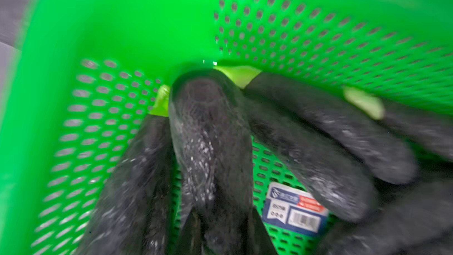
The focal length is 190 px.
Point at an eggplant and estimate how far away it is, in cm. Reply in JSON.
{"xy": [334, 177], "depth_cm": 12.2}
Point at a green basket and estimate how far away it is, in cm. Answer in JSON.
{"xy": [329, 16], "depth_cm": 9.2}
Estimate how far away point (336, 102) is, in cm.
13.1
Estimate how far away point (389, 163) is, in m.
0.132
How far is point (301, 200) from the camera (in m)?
0.161
